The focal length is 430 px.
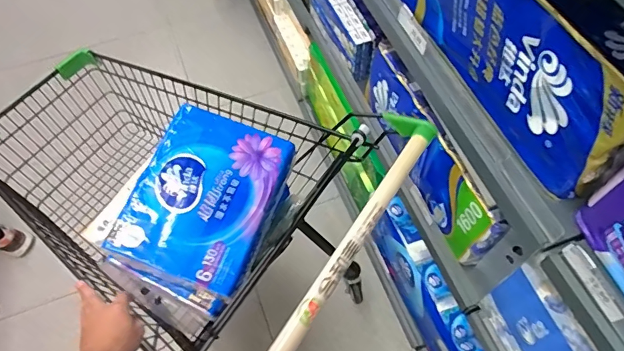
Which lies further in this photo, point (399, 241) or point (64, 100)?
point (399, 241)

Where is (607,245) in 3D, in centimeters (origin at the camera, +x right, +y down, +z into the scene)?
(38.2, 9.1, 55.6)

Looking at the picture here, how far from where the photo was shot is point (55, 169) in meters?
1.10

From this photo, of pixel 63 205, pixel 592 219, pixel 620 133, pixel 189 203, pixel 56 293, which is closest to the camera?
pixel 620 133

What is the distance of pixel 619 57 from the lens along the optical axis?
1.538ft

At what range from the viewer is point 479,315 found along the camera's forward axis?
0.90 m

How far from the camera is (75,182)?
1155 mm

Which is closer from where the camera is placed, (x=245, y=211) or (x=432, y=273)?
(x=245, y=211)

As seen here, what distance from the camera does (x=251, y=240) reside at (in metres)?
0.66

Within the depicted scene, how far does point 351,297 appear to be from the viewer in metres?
1.40

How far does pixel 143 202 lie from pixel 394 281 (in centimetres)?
88.1

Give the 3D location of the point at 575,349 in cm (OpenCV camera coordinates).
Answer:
(39.6, 26.1, 64.6)

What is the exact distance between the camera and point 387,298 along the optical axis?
4.553 ft

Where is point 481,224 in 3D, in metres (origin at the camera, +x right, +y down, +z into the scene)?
(0.323, 0.093, 0.819)

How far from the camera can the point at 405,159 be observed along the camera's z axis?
0.64m

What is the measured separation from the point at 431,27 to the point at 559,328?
0.54m

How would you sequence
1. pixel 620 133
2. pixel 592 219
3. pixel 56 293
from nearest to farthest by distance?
pixel 620 133
pixel 592 219
pixel 56 293

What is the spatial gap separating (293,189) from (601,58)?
64.9 centimetres

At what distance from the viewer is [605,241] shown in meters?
0.56

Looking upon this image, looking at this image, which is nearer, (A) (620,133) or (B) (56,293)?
(A) (620,133)

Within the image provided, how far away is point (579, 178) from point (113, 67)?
98.3 centimetres

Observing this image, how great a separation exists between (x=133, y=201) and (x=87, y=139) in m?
0.59

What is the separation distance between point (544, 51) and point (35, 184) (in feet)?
3.70
